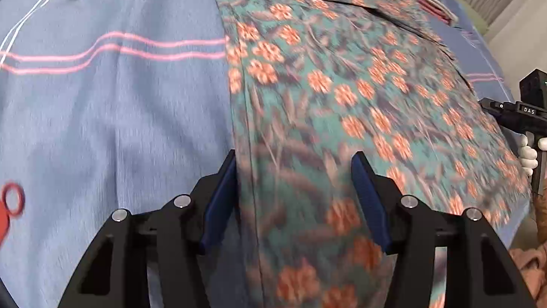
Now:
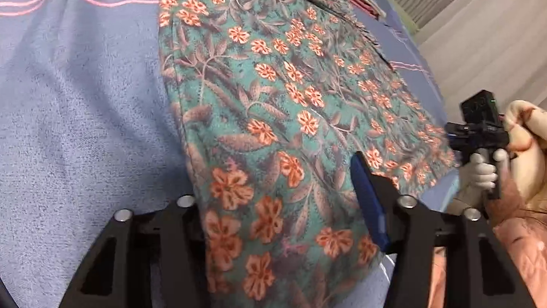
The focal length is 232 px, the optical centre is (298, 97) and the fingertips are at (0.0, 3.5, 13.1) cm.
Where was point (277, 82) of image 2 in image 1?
[365, 138]
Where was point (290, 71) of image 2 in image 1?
[378, 120]
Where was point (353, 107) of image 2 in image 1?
[439, 150]
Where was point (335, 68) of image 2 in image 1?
[420, 104]
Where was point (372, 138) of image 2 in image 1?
[456, 184]
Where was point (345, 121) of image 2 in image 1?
[431, 171]
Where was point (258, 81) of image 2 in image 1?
[346, 142]
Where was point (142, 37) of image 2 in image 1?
[212, 107]
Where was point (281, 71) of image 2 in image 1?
[368, 123]
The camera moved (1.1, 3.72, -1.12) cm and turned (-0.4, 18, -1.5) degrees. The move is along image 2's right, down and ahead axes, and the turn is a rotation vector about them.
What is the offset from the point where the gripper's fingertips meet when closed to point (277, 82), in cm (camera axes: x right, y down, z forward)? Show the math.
In image 1: (365, 138)
Lens distortion: small
With the camera's turn undone = (365, 138) rotated by (0.4, -18, 1.5) degrees = (289, 136)
Shift in y = 136 - 82 = 54 px
Pixels from centre = 136 - 97 = 39 px
Depth = (focal length * move down - pixels from centre * move ahead) / shift = (232 * 3.72 - 39 * (-1.12)) / 54 = (863.04 - (-43.68)) / 54 = 906.72 / 54 = 16.8 cm
Right of the camera = (x - centre x) * depth / focal length = (277 - 298) * 16.8 / 232 = -1.5 cm
Down from the camera = (y - centre y) * depth / focal length = (82 - 97) * 16.8 / 232 = -1.1 cm
Offset = (right, down, depth) - fingertips = (-1.5, -1.1, 16.8) - (0.0, 3.5, 13.1) = (-1.5, -4.6, 3.7) cm
Between the fingers? no
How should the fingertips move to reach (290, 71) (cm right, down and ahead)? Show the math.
In image 1: (378, 120)
Lens distortion: small
With the camera's turn undone = (378, 120) rotated by (0.4, -18, 1.5) degrees = (302, 118)
Shift in y = 118 - 71 = 47 px
Pixels from centre = 118 - 97 = 21 px
Depth = (focal length * move down - pixels from centre * move ahead) / shift = (232 * 3.72 - 21 * (-1.12)) / 47 = (863.04 - (-23.52)) / 47 = 886.56 / 47 = 18.9 cm
Right of the camera = (x - centre x) * depth / focal length = (290 - 298) * 18.9 / 232 = -0.7 cm
Down from the camera = (y - centre y) * depth / focal length = (71 - 97) * 18.9 / 232 = -2.1 cm
Offset = (right, down, depth) - fingertips = (-0.7, -2.1, 18.9) - (0.0, 3.5, 13.1) = (-0.7, -5.6, 5.8) cm
Between the fingers? no
